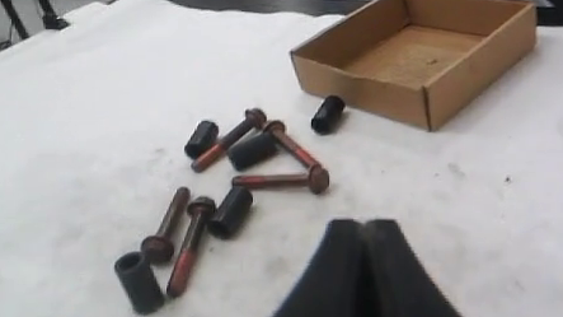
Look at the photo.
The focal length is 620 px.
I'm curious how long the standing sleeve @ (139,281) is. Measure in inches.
1.4 in.

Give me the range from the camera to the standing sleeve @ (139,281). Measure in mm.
Roughly 349 mm.

